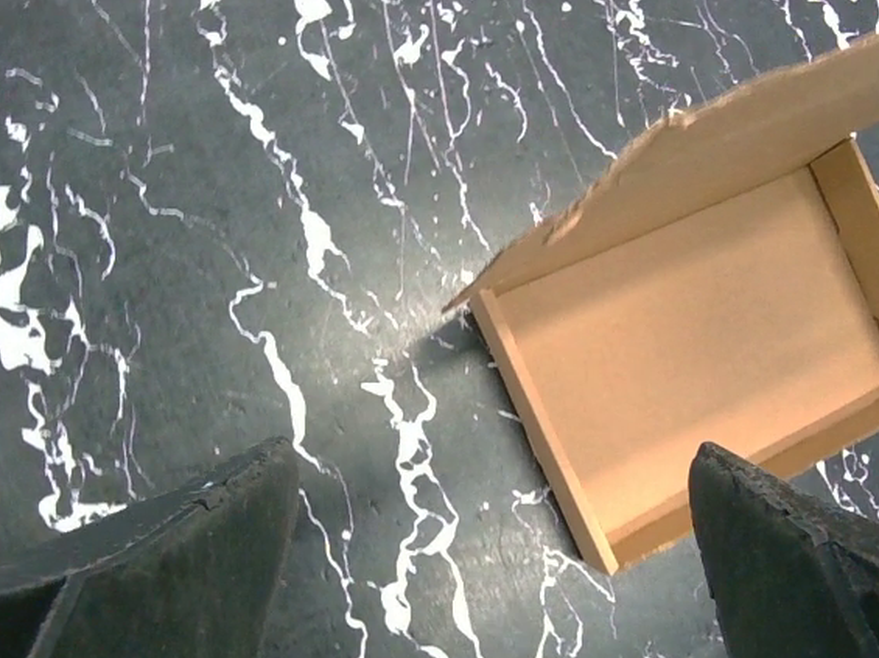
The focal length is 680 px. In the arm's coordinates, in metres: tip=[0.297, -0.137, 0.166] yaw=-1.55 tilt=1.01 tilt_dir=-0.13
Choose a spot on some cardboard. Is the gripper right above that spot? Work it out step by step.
Cardboard: at (700, 313)
Where the gripper would land: (417, 447)
Offset right in the image ≈ 0.136 m
Offset up in the image ≈ 0.065 m
Image right, in the arm's axes = (cos(yaw), sin(yaw)) = (cos(-1.55), sin(-1.55)) = (0.021, -1.000)
Image up, in the arm's axes = (-sin(yaw), cos(yaw)) = (1.000, 0.021)
Move = offset right * image right + offset up * image up = 0.136 * (0.021, -1.000) + 0.065 * (1.000, 0.021) = (0.068, -0.135) m
New position = tip + move = (0.297, -0.137) + (0.068, -0.135) = (0.365, -0.272) m
Distance to move = sqrt(0.068^2 + (-0.135)^2) = 0.151 m
Lined up (within 0.02 m)? 0.151 >= 0.02, so no
